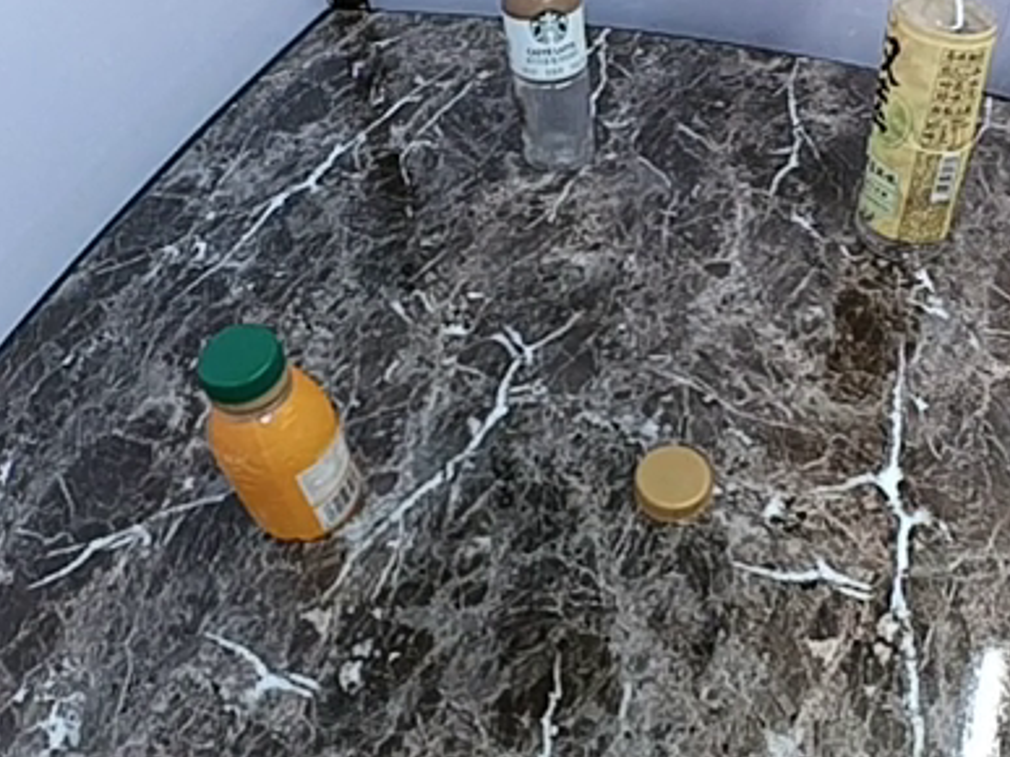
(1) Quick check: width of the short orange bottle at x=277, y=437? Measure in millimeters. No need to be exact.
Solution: 61 mm
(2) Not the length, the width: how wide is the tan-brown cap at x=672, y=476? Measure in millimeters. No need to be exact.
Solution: 39 mm
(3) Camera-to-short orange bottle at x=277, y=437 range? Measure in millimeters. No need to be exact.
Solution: 405 mm
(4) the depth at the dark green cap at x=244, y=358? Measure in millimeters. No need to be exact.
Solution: 391 mm
